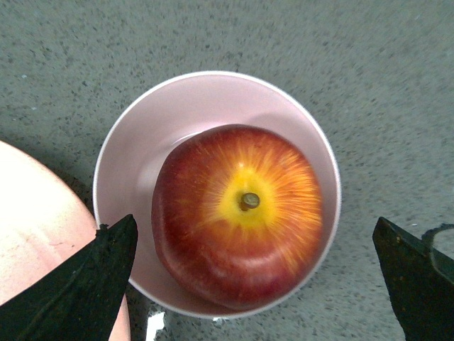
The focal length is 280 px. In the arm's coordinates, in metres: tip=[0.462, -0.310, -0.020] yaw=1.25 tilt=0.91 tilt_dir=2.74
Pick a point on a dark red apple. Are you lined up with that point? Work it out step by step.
Dark red apple: at (237, 213)
Going straight down, the gripper lands at: (254, 226)
Gap right in the image ≈ -0.007 m
Gap up in the image ≈ 0.004 m
Image right, in the arm's axes = (cos(yaw), sin(yaw)) = (cos(1.25), sin(1.25)) = (0.315, 0.949)
Image up, in the arm's axes = (-sin(yaw), cos(yaw)) = (-0.949, 0.315)
Move = gap right * image right + gap up * image up = -0.007 * (0.315, 0.949) + 0.004 * (-0.949, 0.315) = (-0.006, -0.005) m
Goal = tip + move = (0.462, -0.310) + (-0.006, -0.005) = (0.456, -0.315) m
Length of the move = sqrt((-0.006)^2 + (-0.005)^2) = 0.008 m
Lined up (within 0.02 m)? 0.008 < 0.02, so yes
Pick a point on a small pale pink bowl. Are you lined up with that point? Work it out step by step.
Small pale pink bowl: at (141, 141)
Going straight down, the gripper lands at: (254, 226)
Gap right in the image ≈ -0.051 m
Gap up in the image ≈ 0.048 m
Image right, in the arm's axes = (cos(yaw), sin(yaw)) = (cos(1.25), sin(1.25)) = (0.315, 0.949)
Image up, in the arm's axes = (-sin(yaw), cos(yaw)) = (-0.949, 0.315)
Move = gap right * image right + gap up * image up = -0.051 * (0.315, 0.949) + 0.048 * (-0.949, 0.315) = (-0.062, -0.033) m
Goal = tip + move = (0.462, -0.310) + (-0.062, -0.033) = (0.400, -0.343) m
Length of the move = sqrt((-0.062)^2 + (-0.033)^2) = 0.070 m
Lined up (within 0.02 m)? 0.070 >= 0.02, so no
